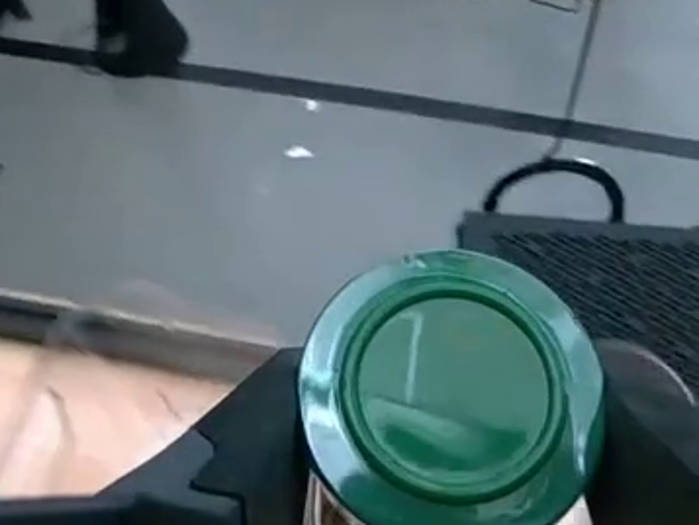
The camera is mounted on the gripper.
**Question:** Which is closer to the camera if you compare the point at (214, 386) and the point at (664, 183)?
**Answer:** point at (214, 386)

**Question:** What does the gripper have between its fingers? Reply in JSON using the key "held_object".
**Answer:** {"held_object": "a jar with a green lid"}

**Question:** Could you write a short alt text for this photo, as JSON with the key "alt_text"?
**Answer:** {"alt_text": "Wrist-camera view of a jar with a round green lid between black gripper fingers, above a grey surface with a dark textured object nearby"}

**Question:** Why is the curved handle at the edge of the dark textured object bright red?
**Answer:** The curved handle is actually black, not red.

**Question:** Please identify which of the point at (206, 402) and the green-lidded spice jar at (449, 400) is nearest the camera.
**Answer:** green-lidded spice jar at (449, 400)

